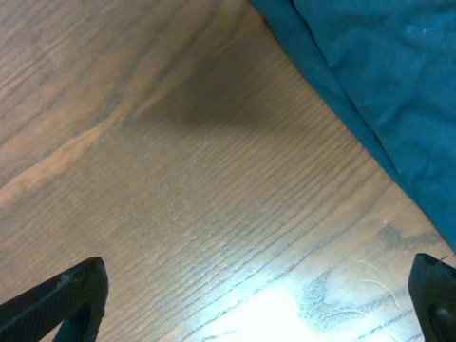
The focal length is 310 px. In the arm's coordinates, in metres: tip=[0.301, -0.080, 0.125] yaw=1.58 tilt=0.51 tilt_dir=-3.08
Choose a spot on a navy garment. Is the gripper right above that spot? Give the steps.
Navy garment: at (434, 71)
Spot straight below the gripper: (261, 230)
Error right in the image ≈ 0.129 m
Error up in the image ≈ 0.120 m
Image right, in the arm's axes = (cos(yaw), sin(yaw)) = (cos(1.58), sin(1.58)) = (-0.009, 1.000)
Image up, in the arm's axes = (-sin(yaw), cos(yaw)) = (-1.000, -0.009)
Move = error right × image right + error up × image up = 0.129 × (-0.009, 1.000) + 0.120 × (-1.000, -0.009) = (-0.121, 0.128) m
Target = tip + move = (0.301, -0.080) + (-0.121, 0.128) = (0.180, 0.048) m
Distance to move = √((-0.121)² + 0.128²) = 0.176 m
Lined up (within 0.02 m)? 0.176 ≥ 0.02, so no
